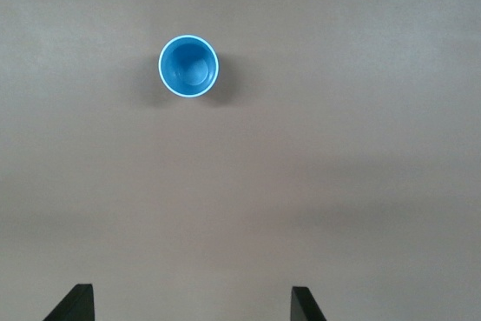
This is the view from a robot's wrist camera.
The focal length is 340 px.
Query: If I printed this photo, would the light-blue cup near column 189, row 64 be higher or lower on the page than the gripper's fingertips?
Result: higher
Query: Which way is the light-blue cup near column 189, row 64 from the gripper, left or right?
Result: left
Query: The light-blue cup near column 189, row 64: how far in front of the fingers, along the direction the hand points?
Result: about 39.7 cm
